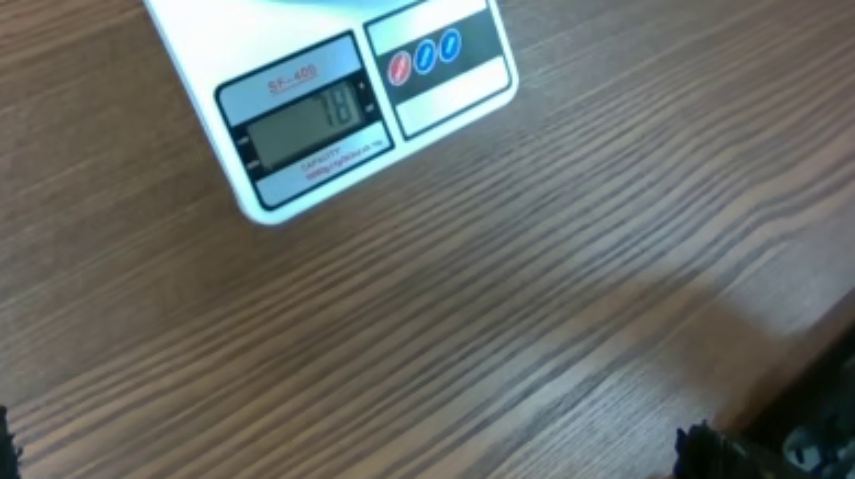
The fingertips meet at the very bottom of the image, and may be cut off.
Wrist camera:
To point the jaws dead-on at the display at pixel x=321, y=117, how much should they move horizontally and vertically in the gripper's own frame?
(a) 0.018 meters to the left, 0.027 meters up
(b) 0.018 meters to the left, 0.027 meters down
b
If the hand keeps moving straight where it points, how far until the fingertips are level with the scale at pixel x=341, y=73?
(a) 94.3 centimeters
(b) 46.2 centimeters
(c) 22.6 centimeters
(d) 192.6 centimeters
c
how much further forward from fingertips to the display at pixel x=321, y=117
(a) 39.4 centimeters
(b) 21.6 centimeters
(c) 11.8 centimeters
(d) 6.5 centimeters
b
